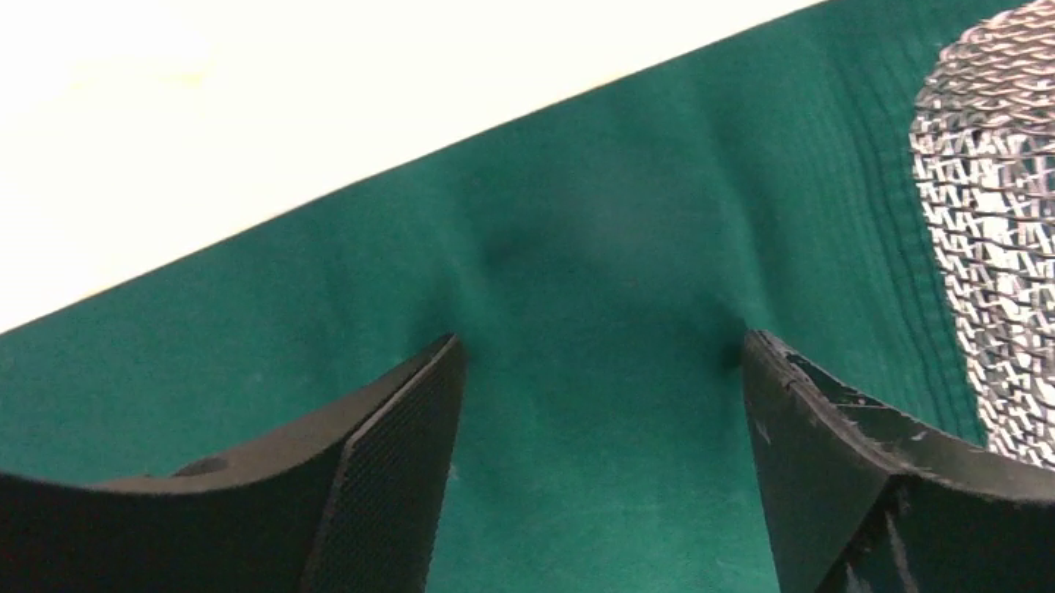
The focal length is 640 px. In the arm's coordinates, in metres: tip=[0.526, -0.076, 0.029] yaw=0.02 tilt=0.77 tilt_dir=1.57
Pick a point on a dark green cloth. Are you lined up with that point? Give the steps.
Dark green cloth: at (685, 210)
Going straight down, the gripper lands at: (602, 342)
Gap right in the picture ~ 0.020 m
Gap up in the picture ~ 0.032 m
Picture right, in the arm's axes = (cos(yaw), sin(yaw)) = (cos(0.02), sin(0.02)) = (1.000, 0.020)
Picture up, in the arm's axes = (-sin(yaw), cos(yaw)) = (-0.020, 1.000)
Move = gap right * picture right + gap up * picture up = 0.020 * (1.000, 0.020) + 0.032 * (-0.020, 1.000) = (0.019, 0.032) m
Goal = tip + move = (0.526, -0.076) + (0.019, 0.032) = (0.545, -0.044) m
Length of the move = sqrt(0.019**2 + 0.032**2) = 0.037 m
Lined up (within 0.02 m)? 0.037 >= 0.02, so no
